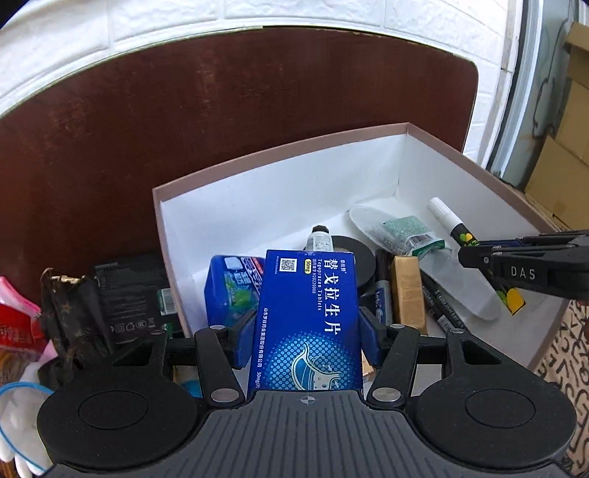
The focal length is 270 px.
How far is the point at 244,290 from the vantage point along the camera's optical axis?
0.692 ft

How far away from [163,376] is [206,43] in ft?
0.746

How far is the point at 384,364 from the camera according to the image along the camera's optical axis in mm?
76

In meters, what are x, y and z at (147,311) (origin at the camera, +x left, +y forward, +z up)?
(0.136, 0.205, -0.053)

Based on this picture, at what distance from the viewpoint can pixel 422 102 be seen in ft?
1.008

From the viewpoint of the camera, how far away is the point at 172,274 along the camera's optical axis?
15.2cm

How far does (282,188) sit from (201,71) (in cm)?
14.5

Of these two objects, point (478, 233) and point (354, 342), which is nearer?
point (354, 342)

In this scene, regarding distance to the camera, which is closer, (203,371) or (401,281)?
(203,371)

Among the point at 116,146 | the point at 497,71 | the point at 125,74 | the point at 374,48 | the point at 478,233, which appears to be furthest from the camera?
the point at 497,71

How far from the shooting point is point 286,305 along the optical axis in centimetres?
14.5

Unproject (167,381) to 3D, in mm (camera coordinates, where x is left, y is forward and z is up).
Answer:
(37, 62, -35)

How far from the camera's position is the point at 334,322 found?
139 mm

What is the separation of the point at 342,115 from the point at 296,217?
0.129 m

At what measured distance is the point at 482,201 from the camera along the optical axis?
0.258 meters

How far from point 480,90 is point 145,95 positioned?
1.972ft

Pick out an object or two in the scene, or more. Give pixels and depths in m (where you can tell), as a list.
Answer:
- blue tablet box (309,316): 0.141 m
- brown wallet (70,316)
- open white storage box (280,154): 0.253 m
- blue pack (232,283): 0.211 m

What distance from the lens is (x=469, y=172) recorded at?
0.854 feet
